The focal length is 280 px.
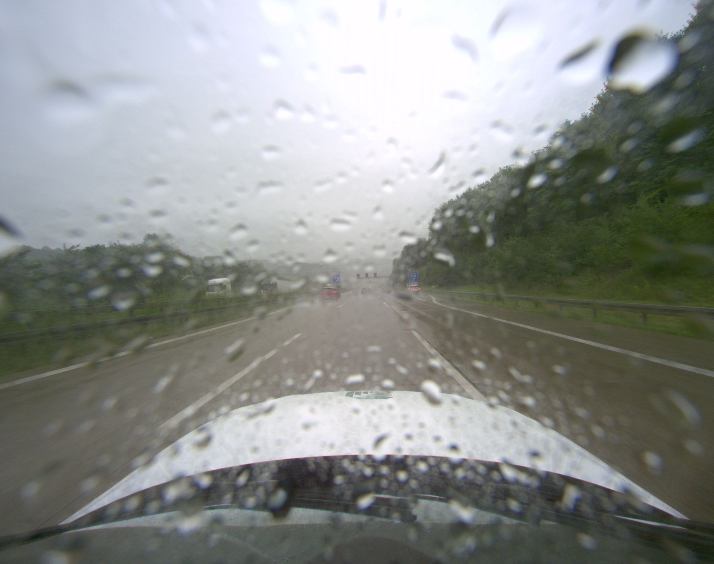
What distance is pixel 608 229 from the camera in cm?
2031

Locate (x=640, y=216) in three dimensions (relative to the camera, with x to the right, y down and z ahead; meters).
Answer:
(15.67, -3.59, 15.01)

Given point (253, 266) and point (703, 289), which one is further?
point (253, 266)

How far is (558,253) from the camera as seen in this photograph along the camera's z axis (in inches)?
837

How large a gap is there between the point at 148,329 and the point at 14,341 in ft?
10.5

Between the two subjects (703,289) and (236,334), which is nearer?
(236,334)

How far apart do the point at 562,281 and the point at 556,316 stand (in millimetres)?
10092

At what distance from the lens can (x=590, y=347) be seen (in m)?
6.13

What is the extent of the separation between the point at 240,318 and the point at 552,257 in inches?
918

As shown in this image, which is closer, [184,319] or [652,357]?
[652,357]

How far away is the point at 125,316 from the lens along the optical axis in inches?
358

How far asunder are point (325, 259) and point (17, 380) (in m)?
72.7

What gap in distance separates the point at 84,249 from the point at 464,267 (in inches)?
1957

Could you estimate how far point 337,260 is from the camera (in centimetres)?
7781

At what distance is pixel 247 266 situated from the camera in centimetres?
7472

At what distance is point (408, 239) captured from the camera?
76.2 meters

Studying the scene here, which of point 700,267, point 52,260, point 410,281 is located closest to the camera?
point 700,267

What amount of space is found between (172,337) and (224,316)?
4.35 meters

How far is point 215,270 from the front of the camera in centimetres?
5599

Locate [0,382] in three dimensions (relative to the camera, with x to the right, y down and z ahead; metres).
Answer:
(-6.53, 1.83, 5.28)

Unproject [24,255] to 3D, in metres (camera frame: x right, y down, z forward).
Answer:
(-29.52, -2.27, 25.67)

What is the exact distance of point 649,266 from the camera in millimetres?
14365

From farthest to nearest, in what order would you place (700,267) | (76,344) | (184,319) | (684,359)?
(700,267) → (184,319) → (76,344) → (684,359)
